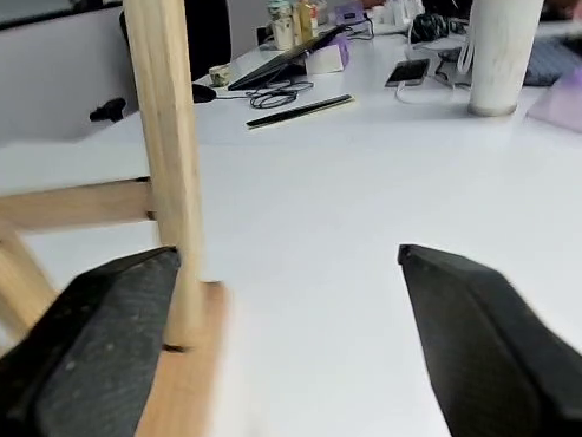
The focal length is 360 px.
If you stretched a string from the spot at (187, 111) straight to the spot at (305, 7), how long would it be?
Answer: 106.6 centimetres
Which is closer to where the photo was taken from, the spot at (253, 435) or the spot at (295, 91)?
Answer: The spot at (253, 435)
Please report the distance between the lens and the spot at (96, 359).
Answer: 6.1 centimetres
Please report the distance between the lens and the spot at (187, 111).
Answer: 17.7 centimetres
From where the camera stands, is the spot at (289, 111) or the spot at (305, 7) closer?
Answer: The spot at (289, 111)
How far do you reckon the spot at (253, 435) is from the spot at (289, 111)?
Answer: 57.4 centimetres
